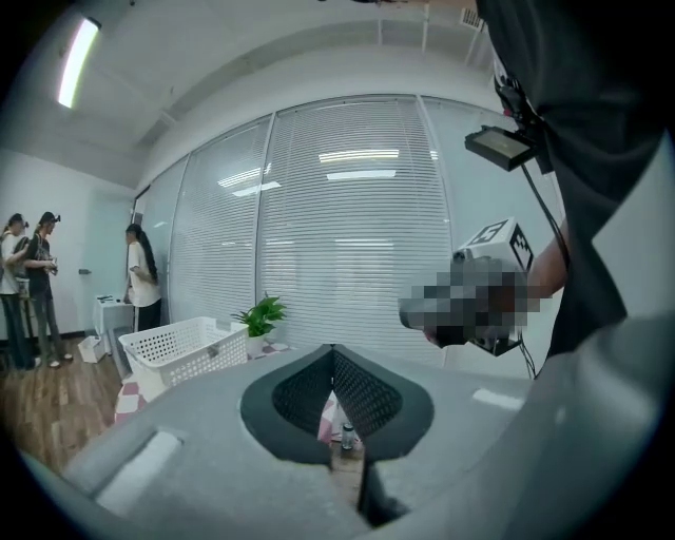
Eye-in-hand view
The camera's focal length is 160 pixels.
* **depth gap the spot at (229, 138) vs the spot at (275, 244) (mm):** 165
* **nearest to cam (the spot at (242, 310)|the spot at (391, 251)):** spot at (391, 251)
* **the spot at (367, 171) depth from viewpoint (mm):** 811
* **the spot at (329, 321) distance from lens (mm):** 822
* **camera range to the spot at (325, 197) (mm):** 851
